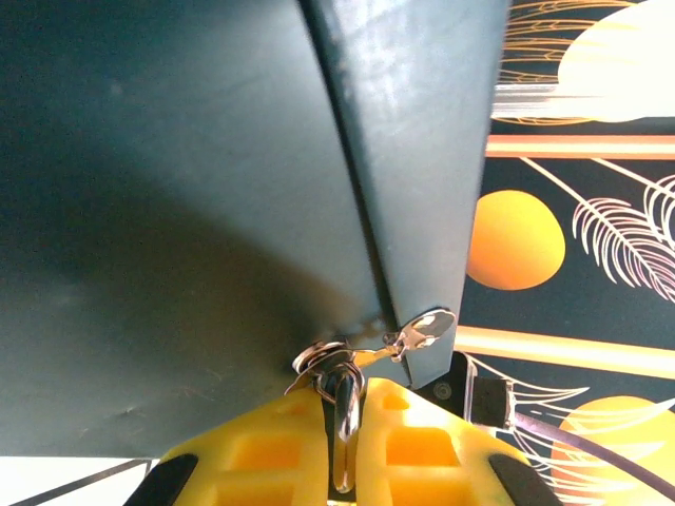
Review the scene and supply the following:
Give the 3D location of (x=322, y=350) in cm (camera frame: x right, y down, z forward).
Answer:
(-0.2, 1.8, 7.9)

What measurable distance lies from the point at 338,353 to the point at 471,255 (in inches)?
27.03

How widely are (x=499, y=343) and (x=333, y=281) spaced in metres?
0.690

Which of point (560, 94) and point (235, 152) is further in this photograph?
point (560, 94)

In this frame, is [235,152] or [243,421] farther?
[243,421]

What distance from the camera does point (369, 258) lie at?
0.060m

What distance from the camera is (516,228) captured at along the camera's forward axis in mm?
716

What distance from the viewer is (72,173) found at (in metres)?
0.036

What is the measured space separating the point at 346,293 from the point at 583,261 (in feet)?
2.407

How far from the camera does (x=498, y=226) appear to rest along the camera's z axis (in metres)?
0.724

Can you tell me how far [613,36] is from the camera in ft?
1.955

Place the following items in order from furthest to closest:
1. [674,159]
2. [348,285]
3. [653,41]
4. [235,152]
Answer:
1. [674,159]
2. [653,41]
3. [348,285]
4. [235,152]

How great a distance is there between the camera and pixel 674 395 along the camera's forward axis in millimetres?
608

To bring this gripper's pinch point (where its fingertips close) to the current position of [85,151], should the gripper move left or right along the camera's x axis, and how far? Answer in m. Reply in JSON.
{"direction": "left", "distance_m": 0.023}

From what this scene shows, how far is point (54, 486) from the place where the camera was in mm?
151

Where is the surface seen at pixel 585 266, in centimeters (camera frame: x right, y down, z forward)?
(40.9, 1.8, 67.6)

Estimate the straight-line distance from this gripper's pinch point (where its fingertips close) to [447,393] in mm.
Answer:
127

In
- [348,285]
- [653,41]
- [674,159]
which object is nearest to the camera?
[348,285]

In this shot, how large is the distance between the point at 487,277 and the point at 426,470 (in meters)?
0.695

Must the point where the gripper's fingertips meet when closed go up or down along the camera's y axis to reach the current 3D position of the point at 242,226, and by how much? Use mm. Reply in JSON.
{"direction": "up", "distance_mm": 38}

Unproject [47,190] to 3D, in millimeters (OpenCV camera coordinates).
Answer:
(-25, -6, 37)

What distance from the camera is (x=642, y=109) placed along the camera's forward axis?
2.280 ft

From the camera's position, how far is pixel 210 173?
4.1 cm

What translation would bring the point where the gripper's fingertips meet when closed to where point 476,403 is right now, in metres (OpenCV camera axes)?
(0.068, 0.038, 0.110)

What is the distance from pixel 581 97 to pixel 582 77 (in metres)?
0.040

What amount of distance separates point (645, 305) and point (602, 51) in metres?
0.395
